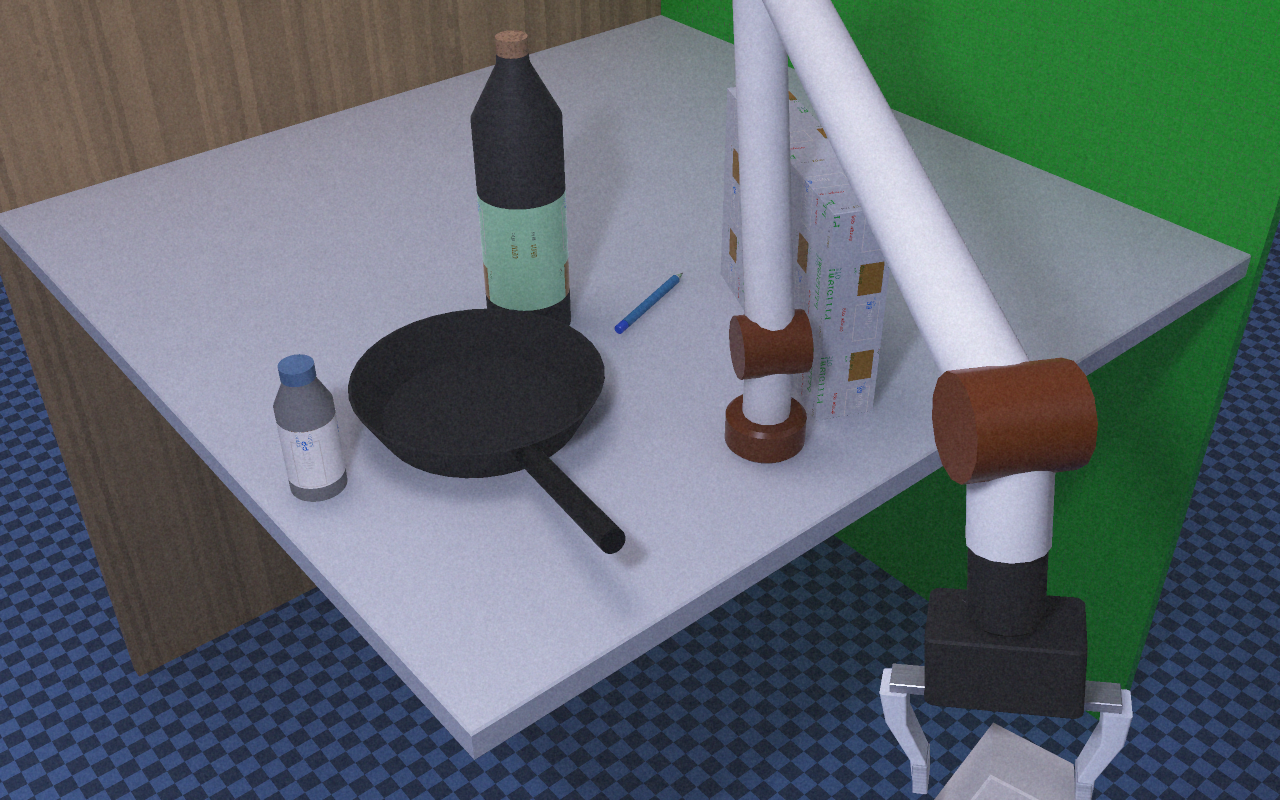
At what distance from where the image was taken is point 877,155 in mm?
782

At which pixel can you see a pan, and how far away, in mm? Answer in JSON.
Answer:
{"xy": [486, 400], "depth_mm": 1264}

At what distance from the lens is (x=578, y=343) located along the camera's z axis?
128.1cm

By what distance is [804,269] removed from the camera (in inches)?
47.31

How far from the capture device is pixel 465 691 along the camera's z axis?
3.189ft

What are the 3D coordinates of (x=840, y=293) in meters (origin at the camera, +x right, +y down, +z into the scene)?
(0.178, -0.095, 1.161)

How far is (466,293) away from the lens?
4.700ft

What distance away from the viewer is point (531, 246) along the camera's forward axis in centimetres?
128.6

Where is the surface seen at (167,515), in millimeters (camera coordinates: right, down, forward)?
(-708, 173, 1953)

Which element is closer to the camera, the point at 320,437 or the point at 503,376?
the point at 320,437

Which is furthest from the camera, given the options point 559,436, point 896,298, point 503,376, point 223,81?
point 223,81

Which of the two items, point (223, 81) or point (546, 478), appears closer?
point (546, 478)

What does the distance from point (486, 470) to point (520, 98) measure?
34.7 centimetres

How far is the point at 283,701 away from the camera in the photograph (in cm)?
201.6

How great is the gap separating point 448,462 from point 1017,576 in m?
0.60

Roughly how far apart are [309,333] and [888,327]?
0.61 meters

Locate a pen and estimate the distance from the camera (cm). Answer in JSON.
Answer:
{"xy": [647, 303], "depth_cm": 139.6}

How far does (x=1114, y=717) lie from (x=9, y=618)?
77.55 inches

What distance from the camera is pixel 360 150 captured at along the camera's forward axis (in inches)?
68.03
